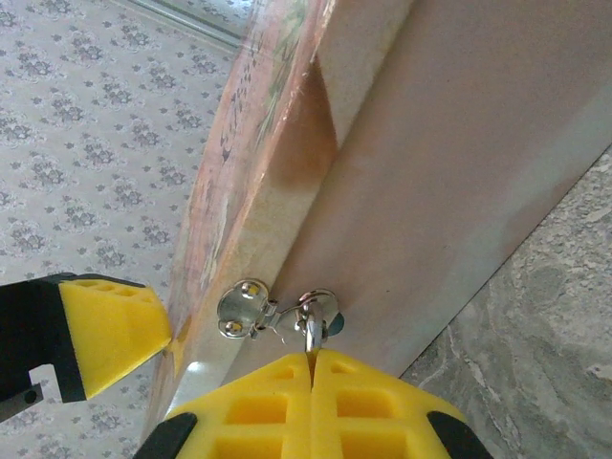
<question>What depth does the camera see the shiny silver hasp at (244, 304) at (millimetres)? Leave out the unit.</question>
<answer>102</answer>
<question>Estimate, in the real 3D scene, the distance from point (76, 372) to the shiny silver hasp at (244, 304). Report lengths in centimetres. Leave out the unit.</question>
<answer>13.4</answer>
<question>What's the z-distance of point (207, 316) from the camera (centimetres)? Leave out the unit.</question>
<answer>10.6</answer>
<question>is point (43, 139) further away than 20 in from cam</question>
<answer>yes</answer>
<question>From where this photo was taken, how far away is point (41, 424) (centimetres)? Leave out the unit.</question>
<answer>62.8</answer>
